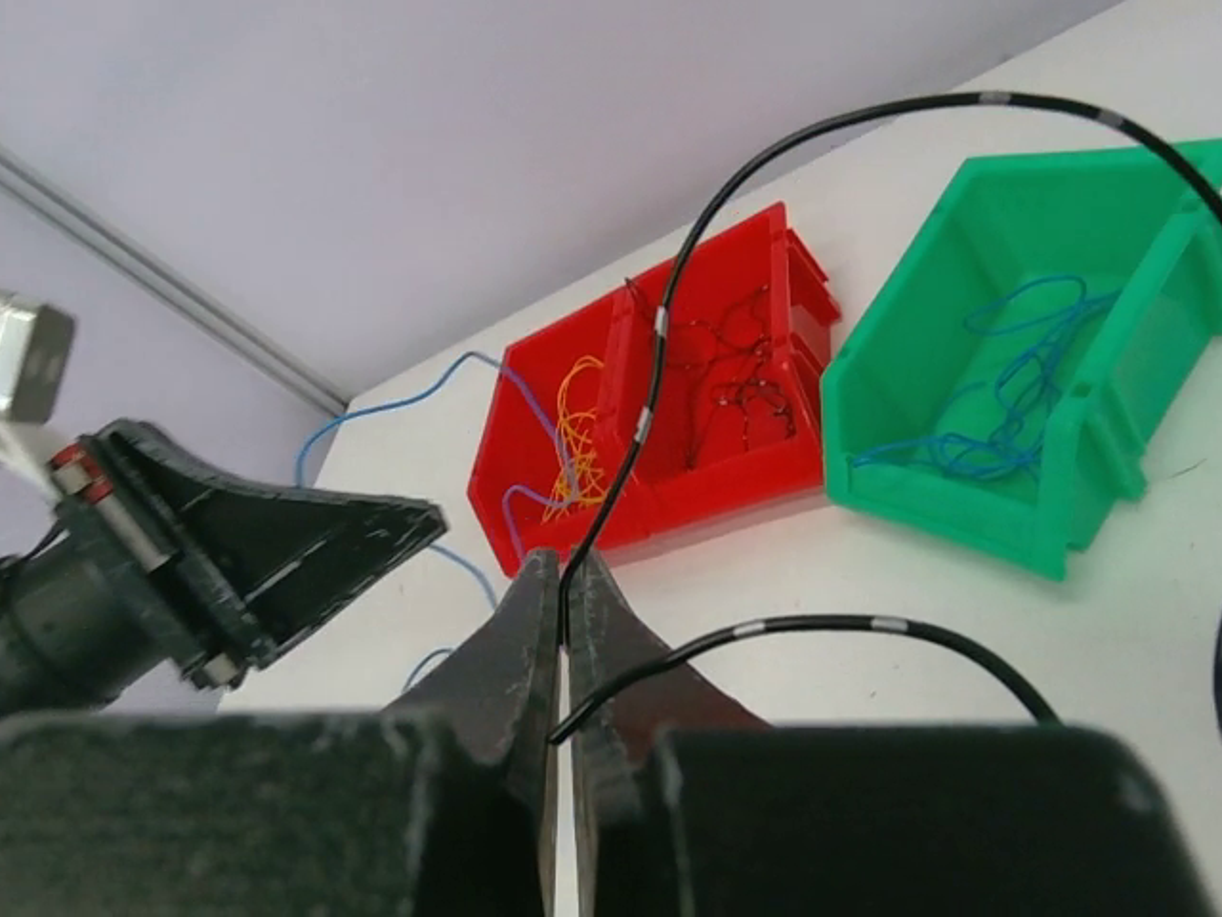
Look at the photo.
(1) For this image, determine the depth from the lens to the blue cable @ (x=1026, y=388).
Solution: about 40.9cm
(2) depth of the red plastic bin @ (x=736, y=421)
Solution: about 53.4cm
